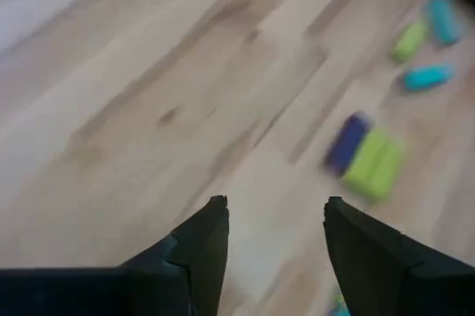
(1) Which edge of the photo, right or left, is the purple block near (x=356, y=127) nearer to?
Solution: right
(2) If the hand sits mid-frame, which side of it, left or right, has more room to spare because of the yellow-green block near (x=386, y=172)?
Solution: left
